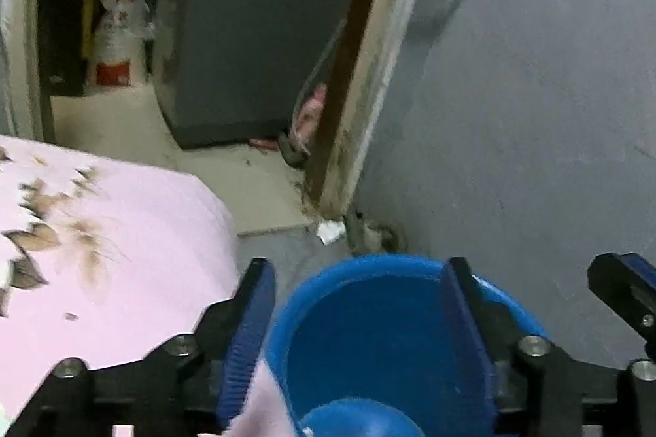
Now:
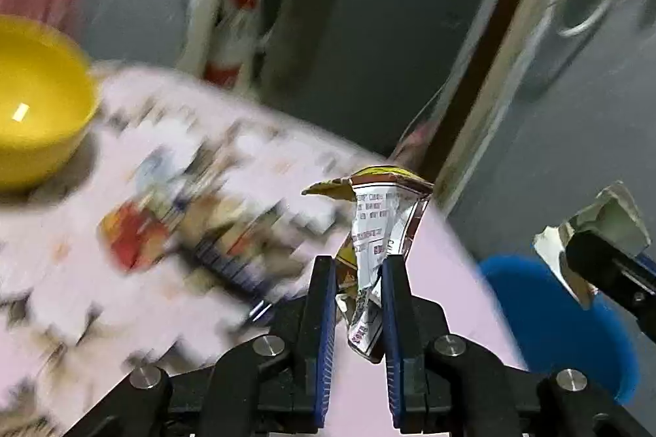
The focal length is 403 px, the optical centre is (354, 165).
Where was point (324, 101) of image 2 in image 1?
[205, 82]
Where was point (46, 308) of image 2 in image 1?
out of view
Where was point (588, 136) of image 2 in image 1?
[500, 70]
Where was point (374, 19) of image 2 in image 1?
out of view
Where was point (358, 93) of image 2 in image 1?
[240, 65]
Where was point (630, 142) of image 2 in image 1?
[553, 71]
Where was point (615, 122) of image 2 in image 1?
[530, 49]
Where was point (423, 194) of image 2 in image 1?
moved
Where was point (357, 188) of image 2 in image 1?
moved
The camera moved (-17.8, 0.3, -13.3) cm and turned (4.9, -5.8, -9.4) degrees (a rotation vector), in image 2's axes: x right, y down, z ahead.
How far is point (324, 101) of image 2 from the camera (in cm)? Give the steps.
Match in image 1: (205, 82)
Lens distortion: too large to triangulate
Estimated depth ≈ 123.0 cm
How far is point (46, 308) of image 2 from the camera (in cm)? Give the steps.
Match in image 1: out of view, so can't triangulate
Estimated depth ≈ 15.6 cm
